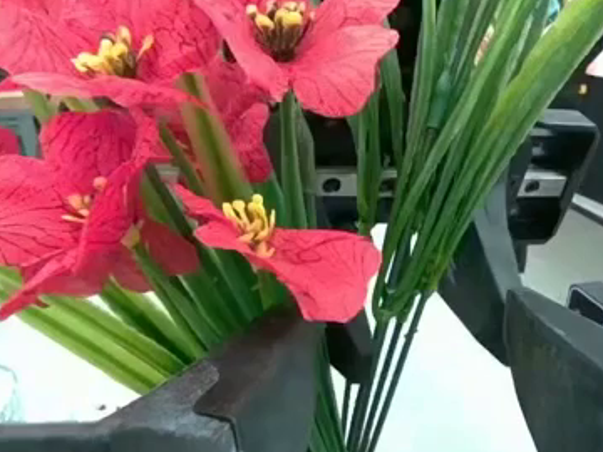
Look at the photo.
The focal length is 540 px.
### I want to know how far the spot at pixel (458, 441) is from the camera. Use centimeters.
36.7 cm.

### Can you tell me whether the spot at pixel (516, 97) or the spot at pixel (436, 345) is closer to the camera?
The spot at pixel (516, 97) is nearer.

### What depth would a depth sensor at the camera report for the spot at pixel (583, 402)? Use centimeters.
Its depth is about 7.2 cm.

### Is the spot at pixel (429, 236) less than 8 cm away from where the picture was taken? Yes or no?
no

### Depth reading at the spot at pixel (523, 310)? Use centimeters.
It's about 9.1 cm away.

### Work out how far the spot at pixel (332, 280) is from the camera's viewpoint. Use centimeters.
I'd say 8.8 cm.

